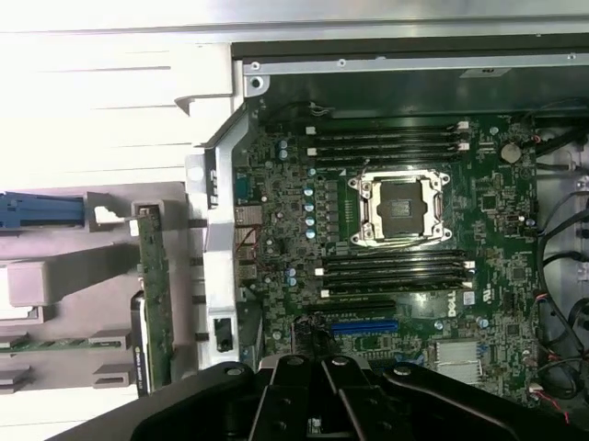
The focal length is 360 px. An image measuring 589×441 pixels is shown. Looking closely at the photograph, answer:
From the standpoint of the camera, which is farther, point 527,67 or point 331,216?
point 331,216

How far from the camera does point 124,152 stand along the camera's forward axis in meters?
0.371

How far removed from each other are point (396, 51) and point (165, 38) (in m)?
0.264

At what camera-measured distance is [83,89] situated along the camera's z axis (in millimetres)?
368

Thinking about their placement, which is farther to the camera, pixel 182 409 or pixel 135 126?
pixel 135 126

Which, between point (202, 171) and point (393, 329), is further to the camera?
point (393, 329)

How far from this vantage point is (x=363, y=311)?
1.194 ft

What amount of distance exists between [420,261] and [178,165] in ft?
0.867

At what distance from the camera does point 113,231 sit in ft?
1.204

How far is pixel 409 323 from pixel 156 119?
33.2cm

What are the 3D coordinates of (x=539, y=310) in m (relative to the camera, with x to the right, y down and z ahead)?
(0.254, 0.089, 0.370)

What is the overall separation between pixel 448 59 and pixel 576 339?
0.312m

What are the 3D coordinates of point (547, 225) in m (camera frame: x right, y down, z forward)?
(0.260, 0.001, 0.368)

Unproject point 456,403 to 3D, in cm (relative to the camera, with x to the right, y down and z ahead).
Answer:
(4.0, 4.4, 8.7)

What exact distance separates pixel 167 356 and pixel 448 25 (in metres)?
0.432

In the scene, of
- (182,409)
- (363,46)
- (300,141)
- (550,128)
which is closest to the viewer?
(182,409)

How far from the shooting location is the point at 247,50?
20.4cm

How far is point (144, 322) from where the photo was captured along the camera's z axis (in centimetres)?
29.7

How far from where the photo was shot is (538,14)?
1.220 feet

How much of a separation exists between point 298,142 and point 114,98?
0.642ft

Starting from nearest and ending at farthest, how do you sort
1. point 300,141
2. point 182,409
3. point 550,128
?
point 182,409 < point 300,141 < point 550,128

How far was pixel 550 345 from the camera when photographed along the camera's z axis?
371 mm

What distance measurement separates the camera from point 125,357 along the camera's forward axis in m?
0.368
